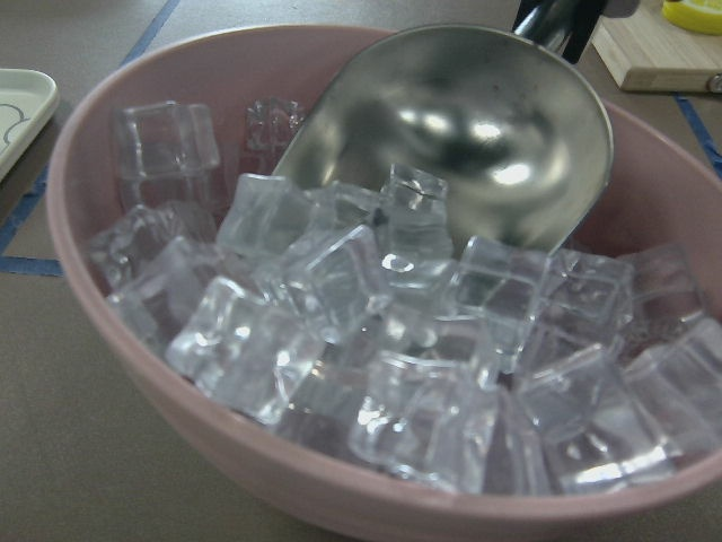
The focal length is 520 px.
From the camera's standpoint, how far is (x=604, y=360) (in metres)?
0.143

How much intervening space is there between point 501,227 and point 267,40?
4.57 inches

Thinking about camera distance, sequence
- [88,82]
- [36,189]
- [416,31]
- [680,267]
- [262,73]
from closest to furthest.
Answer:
[680,267] < [416,31] < [262,73] < [36,189] < [88,82]

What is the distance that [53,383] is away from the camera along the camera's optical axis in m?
0.215

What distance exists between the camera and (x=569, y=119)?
181mm

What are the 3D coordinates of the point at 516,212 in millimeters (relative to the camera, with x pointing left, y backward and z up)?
(-54, -183, 21)

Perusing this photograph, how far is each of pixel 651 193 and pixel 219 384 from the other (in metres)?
0.161

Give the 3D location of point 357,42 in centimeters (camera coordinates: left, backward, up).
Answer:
(0.2, -21.5, 9.5)

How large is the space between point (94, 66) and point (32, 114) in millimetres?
73

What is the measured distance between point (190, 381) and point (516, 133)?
0.465ft

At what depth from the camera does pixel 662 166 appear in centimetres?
17.9

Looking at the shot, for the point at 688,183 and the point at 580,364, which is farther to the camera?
the point at 688,183

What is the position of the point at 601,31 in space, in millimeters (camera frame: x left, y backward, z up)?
(-186, -404, 188)

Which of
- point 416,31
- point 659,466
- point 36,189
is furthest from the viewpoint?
point 36,189

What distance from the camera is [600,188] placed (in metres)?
0.171

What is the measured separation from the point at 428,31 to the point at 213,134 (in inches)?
3.42

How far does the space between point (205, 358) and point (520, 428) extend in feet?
0.233

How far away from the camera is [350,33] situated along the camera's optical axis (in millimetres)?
213

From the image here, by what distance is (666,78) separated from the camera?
1.212 ft

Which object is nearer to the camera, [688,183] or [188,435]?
[188,435]

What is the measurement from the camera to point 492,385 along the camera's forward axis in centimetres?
12.8

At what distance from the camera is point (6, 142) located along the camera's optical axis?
0.307 metres

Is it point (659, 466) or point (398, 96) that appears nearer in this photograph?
point (659, 466)
